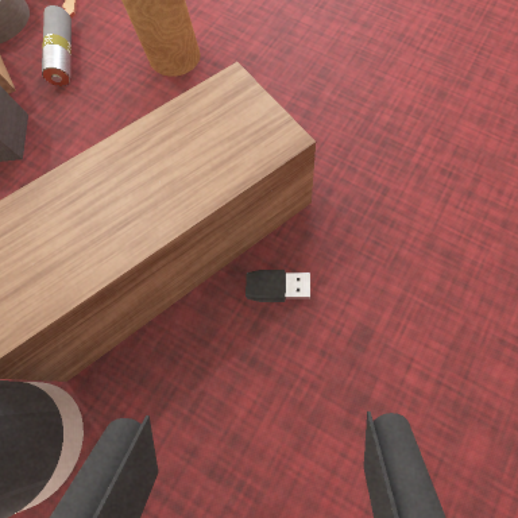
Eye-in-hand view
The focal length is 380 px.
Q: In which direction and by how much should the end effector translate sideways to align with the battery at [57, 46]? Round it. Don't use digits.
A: thirteen centimetres left
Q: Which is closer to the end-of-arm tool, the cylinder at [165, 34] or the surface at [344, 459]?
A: the surface at [344, 459]
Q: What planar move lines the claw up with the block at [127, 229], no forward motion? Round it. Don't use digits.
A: five centimetres left; five centimetres up
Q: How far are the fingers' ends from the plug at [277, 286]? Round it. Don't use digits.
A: eight centimetres
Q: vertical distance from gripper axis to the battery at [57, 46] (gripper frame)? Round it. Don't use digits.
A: thirteen centimetres up
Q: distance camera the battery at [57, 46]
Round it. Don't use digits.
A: twenty-two centimetres
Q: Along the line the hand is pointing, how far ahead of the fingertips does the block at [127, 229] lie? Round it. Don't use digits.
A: five centimetres
